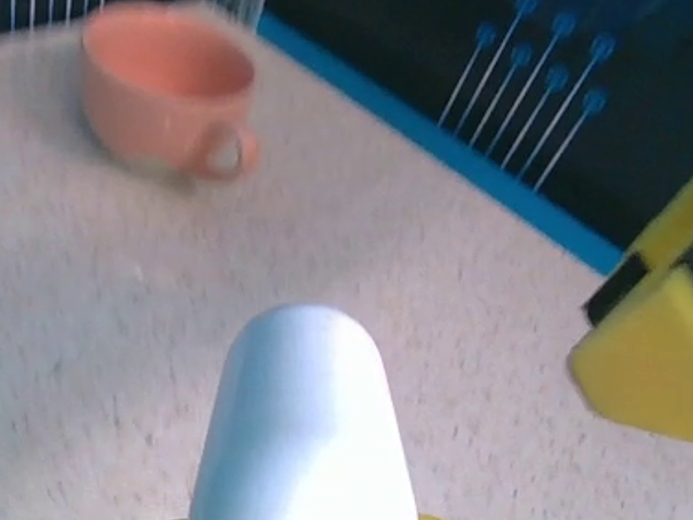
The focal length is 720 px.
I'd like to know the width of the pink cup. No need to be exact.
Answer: 108 mm
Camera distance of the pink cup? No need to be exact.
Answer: 424 mm
